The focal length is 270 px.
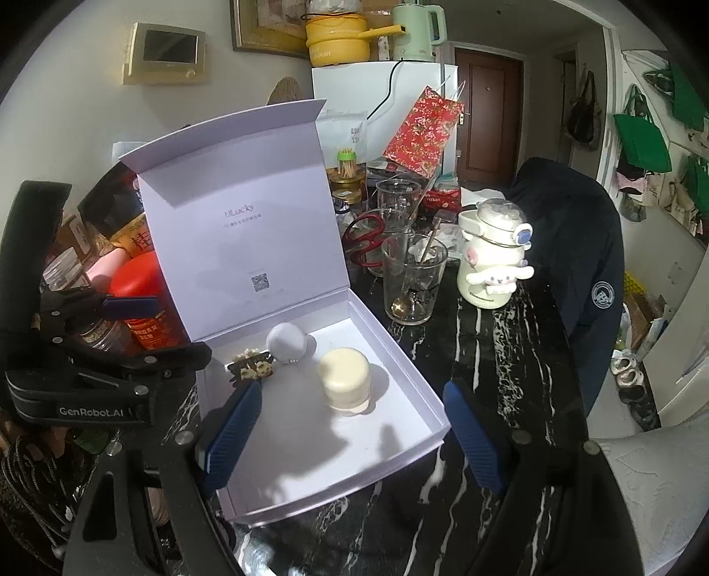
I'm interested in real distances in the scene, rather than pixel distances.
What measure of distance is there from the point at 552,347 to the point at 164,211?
556mm

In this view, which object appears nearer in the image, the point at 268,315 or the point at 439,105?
the point at 268,315

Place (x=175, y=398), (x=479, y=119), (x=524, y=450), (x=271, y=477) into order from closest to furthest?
(x=524, y=450), (x=271, y=477), (x=175, y=398), (x=479, y=119)

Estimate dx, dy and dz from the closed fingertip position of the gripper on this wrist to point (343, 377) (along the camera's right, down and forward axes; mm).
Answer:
(-8, 31, 123)

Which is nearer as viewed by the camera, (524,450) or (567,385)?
(524,450)

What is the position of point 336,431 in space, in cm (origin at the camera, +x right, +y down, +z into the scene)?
(-1.6, 13.6, 27.6)

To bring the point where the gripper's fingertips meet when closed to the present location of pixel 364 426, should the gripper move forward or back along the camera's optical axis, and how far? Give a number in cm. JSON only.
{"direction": "forward", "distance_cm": 15.0}

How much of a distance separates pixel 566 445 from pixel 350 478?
0.869 ft

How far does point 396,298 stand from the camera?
1.189 ft

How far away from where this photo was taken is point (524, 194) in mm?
543

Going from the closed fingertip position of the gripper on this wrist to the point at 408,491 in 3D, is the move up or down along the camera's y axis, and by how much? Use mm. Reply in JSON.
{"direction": "down", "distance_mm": 148}

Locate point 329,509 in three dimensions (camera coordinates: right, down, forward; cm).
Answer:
(-2.2, 19.9, 21.2)

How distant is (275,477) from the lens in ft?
0.775

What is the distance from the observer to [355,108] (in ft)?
2.464

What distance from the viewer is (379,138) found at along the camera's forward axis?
0.819m

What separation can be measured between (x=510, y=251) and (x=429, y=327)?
0.161 metres

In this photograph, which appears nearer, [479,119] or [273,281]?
[273,281]

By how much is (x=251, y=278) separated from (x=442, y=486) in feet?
1.035

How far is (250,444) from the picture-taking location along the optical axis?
0.866 feet

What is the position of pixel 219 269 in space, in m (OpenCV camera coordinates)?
(-0.155, -0.043, 0.290)

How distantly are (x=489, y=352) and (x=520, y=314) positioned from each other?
113 mm

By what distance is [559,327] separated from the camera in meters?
0.360

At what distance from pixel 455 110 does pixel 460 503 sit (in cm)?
81.1

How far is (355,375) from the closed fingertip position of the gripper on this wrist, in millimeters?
127

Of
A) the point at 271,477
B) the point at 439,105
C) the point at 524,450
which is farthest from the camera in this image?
the point at 439,105

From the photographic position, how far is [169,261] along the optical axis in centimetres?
26.2

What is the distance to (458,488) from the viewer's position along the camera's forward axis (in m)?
0.215
